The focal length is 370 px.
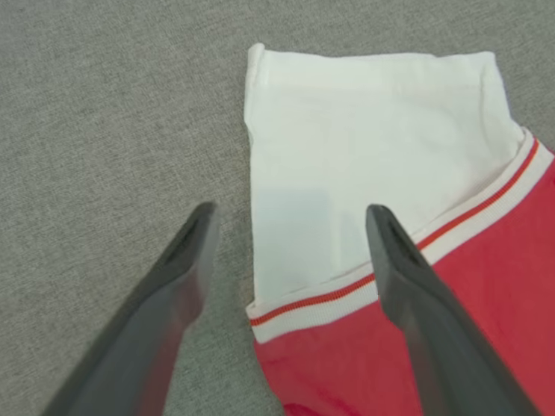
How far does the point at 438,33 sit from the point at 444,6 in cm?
1.9

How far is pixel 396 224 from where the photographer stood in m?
0.093

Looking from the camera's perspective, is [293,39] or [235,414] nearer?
[235,414]

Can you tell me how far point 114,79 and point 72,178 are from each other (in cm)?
5.1

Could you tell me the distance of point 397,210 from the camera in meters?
0.168

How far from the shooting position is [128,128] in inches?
6.66

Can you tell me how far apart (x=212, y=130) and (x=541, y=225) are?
0.549ft

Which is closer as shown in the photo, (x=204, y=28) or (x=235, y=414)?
(x=235, y=414)

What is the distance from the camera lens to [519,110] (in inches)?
7.34

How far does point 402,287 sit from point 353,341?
0.092 meters

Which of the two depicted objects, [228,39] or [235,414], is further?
[228,39]

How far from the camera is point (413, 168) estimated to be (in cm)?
17.1

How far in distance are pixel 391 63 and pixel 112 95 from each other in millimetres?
137

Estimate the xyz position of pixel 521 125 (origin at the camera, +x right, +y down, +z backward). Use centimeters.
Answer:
(12.8, -4.3, -18.5)

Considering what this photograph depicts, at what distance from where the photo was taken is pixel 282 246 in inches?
6.51

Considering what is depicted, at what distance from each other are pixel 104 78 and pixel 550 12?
248 millimetres

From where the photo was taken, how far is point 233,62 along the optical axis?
17.8cm

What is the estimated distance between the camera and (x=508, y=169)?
6.72 inches

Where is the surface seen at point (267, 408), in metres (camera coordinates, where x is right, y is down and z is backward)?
(-0.004, 0.087, -0.159)

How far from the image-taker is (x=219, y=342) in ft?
0.525

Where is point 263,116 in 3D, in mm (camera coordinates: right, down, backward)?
(-7, -43, -170)
